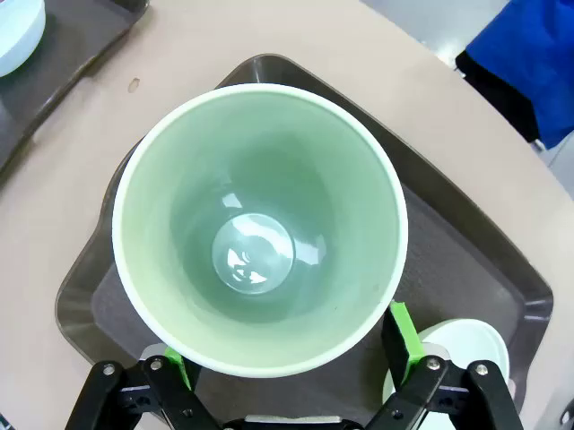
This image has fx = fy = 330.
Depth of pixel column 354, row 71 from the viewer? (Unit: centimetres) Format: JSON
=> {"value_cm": 29.1}
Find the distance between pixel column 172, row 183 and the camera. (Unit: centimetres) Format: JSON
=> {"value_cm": 11.9}
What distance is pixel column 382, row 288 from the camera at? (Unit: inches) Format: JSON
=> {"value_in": 3.8}
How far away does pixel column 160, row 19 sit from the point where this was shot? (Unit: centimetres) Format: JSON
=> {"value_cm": 27.4}
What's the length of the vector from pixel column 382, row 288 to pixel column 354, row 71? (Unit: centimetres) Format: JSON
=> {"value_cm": 25.9}
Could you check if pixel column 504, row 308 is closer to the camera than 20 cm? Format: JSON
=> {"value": false}
